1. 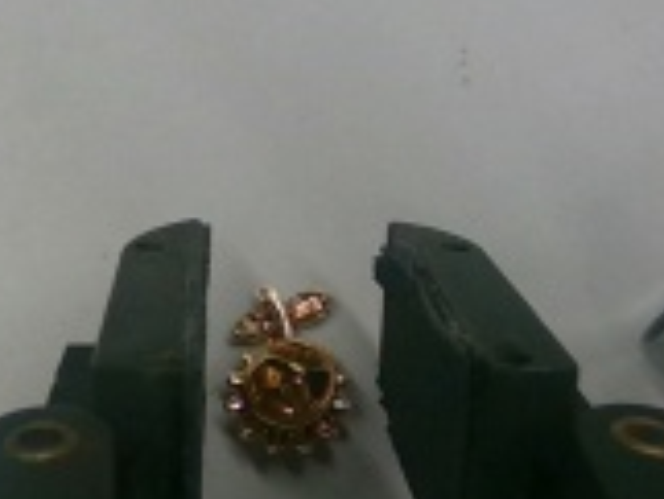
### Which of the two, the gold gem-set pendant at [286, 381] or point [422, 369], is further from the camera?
gold gem-set pendant at [286, 381]

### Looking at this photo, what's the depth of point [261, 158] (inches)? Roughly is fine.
5

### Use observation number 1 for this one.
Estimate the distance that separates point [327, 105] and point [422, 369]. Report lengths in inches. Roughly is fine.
2

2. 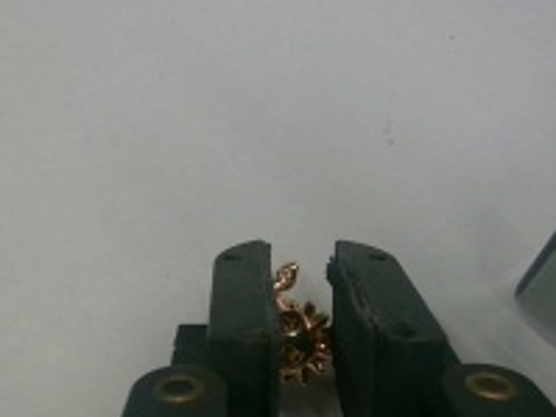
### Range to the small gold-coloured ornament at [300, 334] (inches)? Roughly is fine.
4

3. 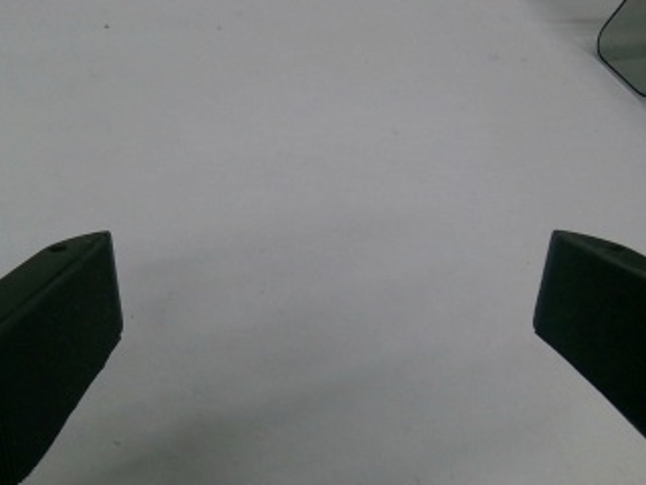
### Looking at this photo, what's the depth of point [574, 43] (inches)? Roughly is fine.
12

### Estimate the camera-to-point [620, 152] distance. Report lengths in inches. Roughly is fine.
10

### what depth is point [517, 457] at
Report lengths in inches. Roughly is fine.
5

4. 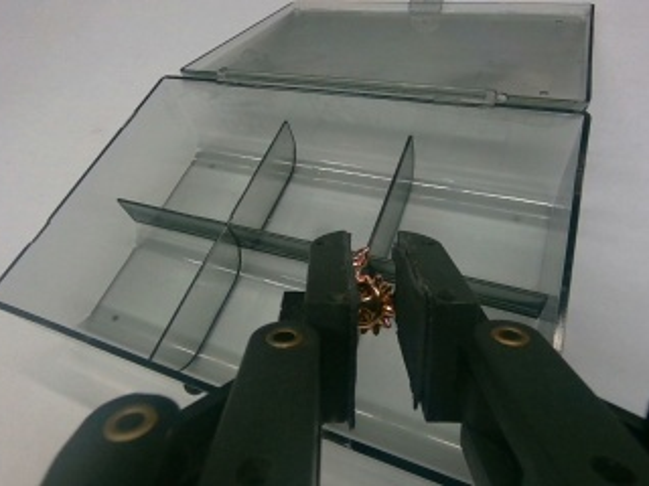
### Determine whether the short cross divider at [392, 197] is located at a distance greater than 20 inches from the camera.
Nope

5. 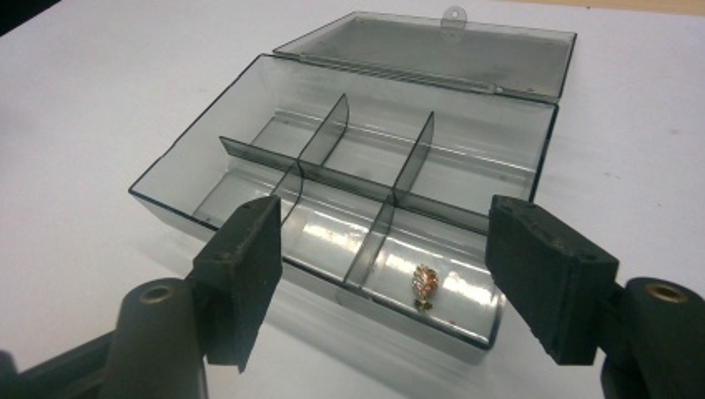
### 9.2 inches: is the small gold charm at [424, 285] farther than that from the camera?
Nope

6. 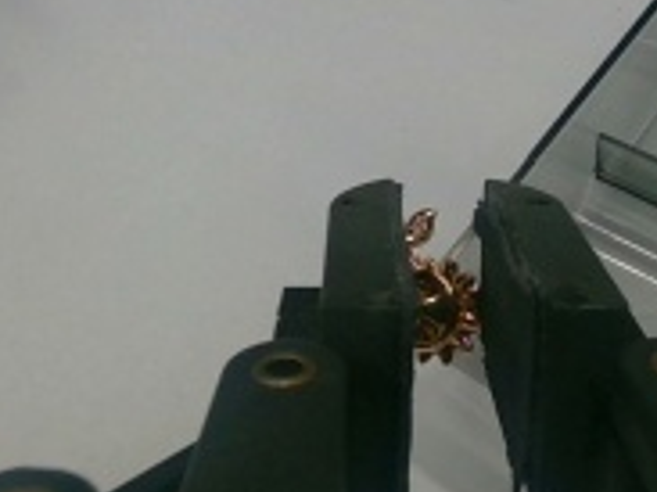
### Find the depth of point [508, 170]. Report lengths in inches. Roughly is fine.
8

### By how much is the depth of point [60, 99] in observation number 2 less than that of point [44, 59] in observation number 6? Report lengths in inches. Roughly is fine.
5

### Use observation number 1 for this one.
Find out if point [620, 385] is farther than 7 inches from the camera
Nope

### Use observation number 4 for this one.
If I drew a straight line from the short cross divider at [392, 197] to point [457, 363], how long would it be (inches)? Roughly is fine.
4

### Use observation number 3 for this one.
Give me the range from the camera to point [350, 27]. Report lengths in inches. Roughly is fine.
10

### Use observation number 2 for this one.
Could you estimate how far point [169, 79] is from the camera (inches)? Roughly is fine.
6

